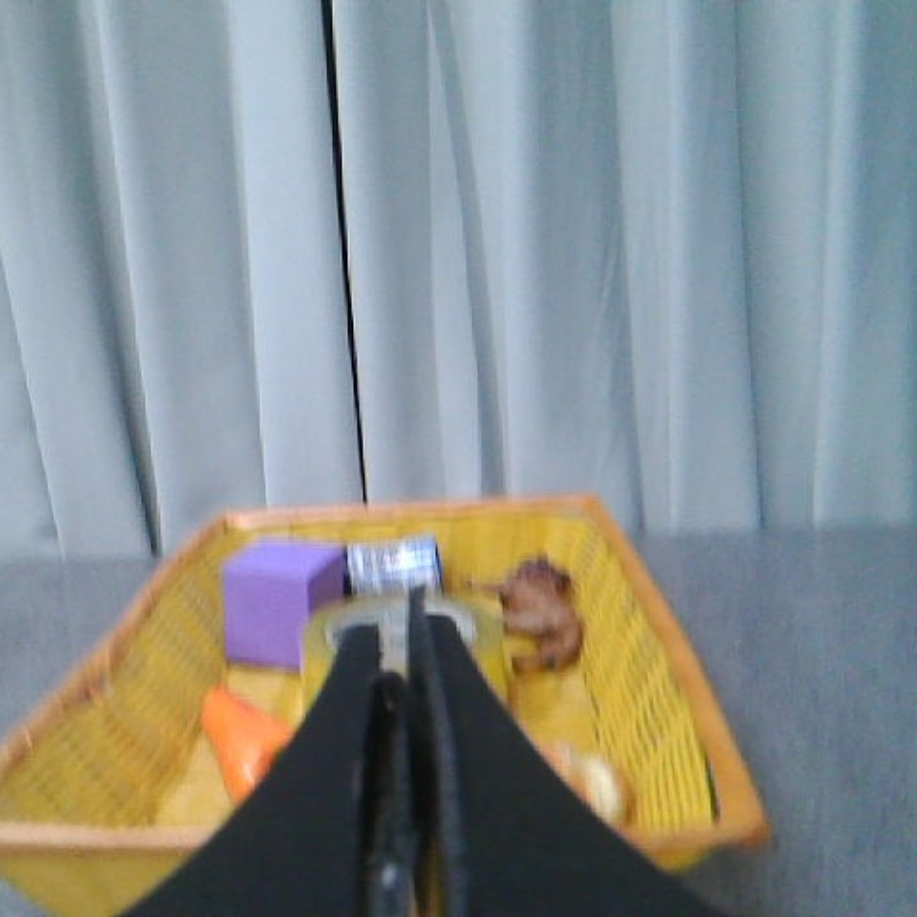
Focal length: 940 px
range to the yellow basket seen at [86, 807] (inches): 15.9
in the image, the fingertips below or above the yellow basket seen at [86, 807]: above
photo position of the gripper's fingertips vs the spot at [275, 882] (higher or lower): higher
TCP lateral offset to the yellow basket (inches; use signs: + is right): -5.2
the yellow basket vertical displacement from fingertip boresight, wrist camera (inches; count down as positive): 8.6
